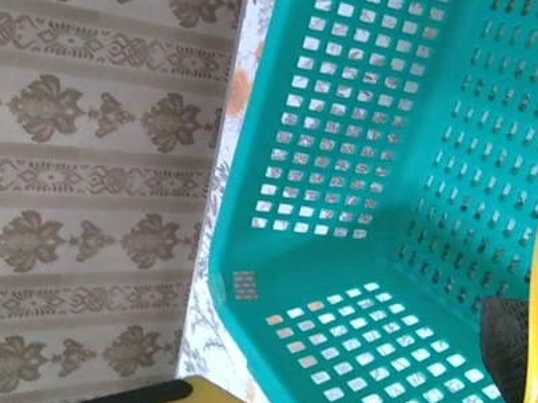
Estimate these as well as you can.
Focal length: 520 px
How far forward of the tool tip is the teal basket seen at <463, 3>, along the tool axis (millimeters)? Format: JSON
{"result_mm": 221}
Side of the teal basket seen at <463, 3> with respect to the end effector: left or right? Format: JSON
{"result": "right"}
